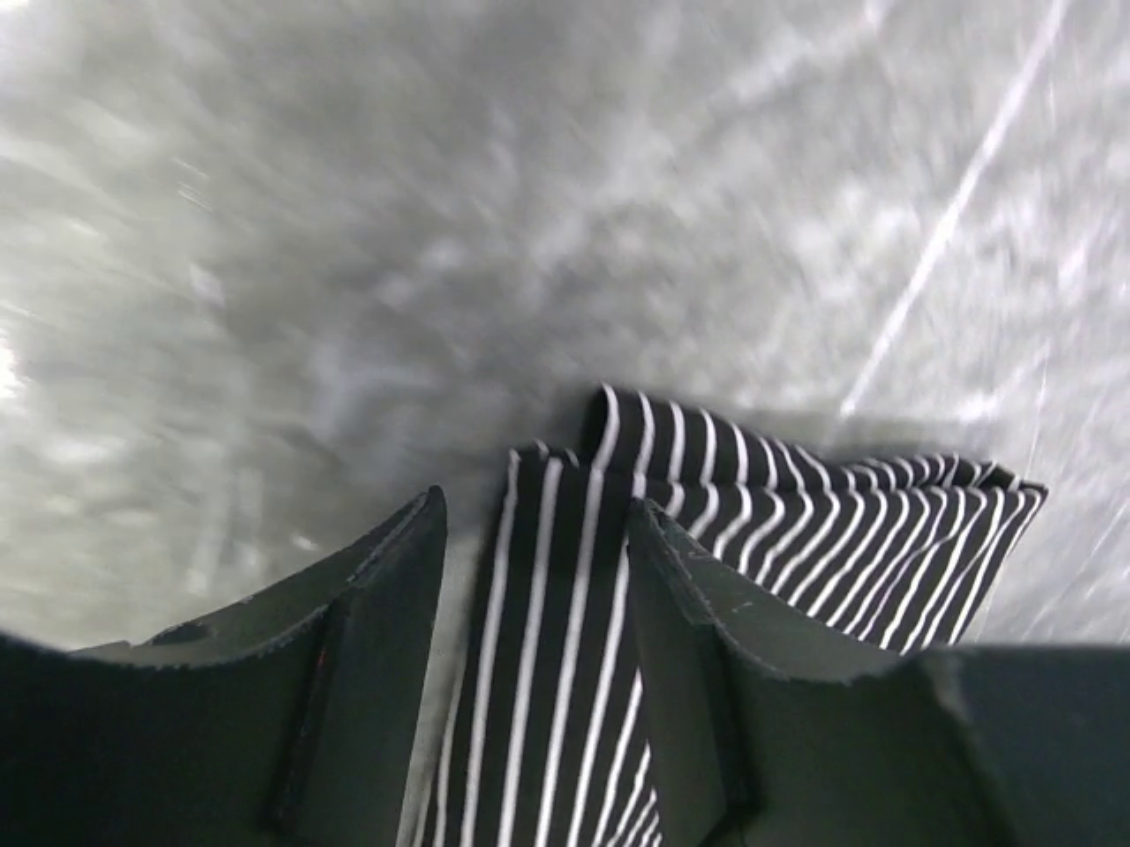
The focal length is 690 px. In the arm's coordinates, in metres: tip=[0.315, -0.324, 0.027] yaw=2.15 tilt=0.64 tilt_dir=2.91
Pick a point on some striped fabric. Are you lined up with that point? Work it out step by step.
Striped fabric: at (888, 547)
Going straight down, the gripper lands at: (514, 486)
Offset right in the image ~ 0.131 m
Offset up in the image ~ -0.056 m
Image right, in the arm's axes = (cos(yaw), sin(yaw)) = (cos(2.15), sin(2.15)) = (-0.547, 0.837)
Image up, in the arm's axes = (-sin(yaw), cos(yaw)) = (-0.837, -0.547)
Move = offset right * image right + offset up * image up = 0.131 * (-0.547, 0.837) + (-0.056) * (-0.837, -0.547) = (-0.025, 0.140) m
Target = tip + move = (0.315, -0.324) + (-0.025, 0.140) = (0.290, -0.184) m
Length of the move = sqrt((-0.025)**2 + 0.140**2) = 0.142 m
Lined up (within 0.02 m)? 0.142 >= 0.02, so no
